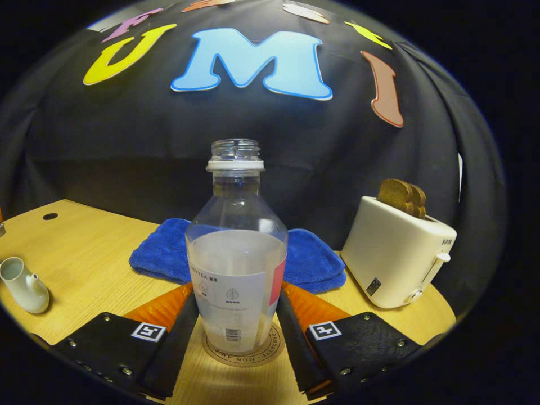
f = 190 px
Point (298, 100) is it farther from camera than the folded blue cloth at (155, 253)? Answer: Yes.
Is point (106, 158) nearer the camera than point (220, 147), or is it the reverse? Answer: Point (220, 147).
distance from camera to point (131, 259)? Answer: 18.6 cm.
Tell me the distance between the camera and point (363, 245). Answer: 29.8 cm.
I need to know: is point (174, 135) nearer the camera than point (320, 197) is? Answer: Yes.
Tell me how far it is between point (363, 245) and the folded blue cloth at (155, 253). Answer: 35.8 cm.
What's the straight distance from point (298, 100) over to point (106, 158)? Answer: 49.2 cm.
